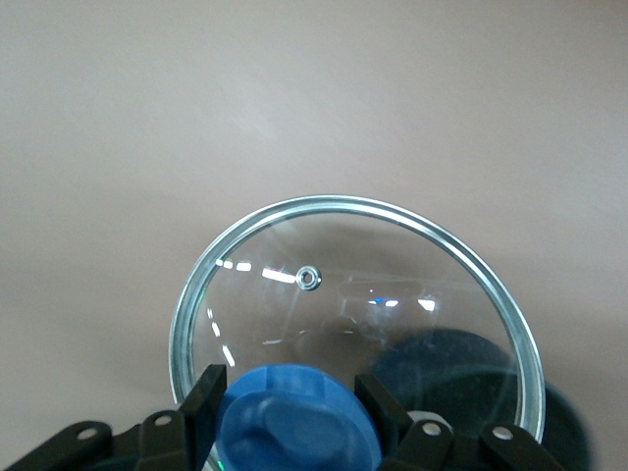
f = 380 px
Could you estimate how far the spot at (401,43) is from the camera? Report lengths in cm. About 29.2cm.
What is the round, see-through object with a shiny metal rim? A glass pot lid.
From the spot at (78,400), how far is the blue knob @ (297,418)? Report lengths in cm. It's about 30.8cm.
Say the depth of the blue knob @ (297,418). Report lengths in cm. Approximately 13.5cm.
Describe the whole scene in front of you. A round glass lid with a metal rim and a small metal-ringed vent hole is in front of a plain, pale beige-grey surface. Its blue knob sits between the two black gripper fingers at the bottom of the view. Bright light reflections show on the glass, and a dark round shape is visible at the lower right, partly through the lid.
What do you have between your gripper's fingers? A blue knob.
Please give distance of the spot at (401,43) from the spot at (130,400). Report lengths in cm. My estimate is 38.3cm.
